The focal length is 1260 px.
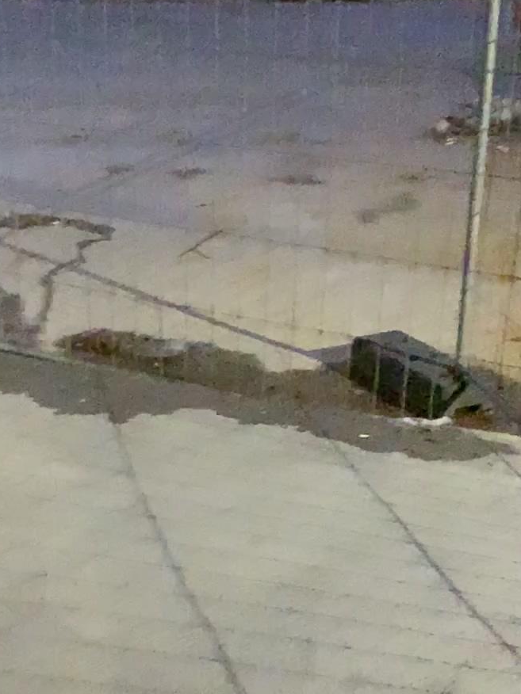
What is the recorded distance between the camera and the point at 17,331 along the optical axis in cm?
496

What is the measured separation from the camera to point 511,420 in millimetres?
4147

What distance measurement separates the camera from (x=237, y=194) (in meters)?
4.32

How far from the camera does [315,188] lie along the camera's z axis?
4.19m

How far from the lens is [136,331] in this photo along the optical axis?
4704mm

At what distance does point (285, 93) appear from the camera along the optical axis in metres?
4.11

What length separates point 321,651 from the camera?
273 centimetres

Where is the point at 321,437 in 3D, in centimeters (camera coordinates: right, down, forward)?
(19, 29, 402)

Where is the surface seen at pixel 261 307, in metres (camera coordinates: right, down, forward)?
(0.00, -0.13, 4.39)

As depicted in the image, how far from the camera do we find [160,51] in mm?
4264

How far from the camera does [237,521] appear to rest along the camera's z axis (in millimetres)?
3399
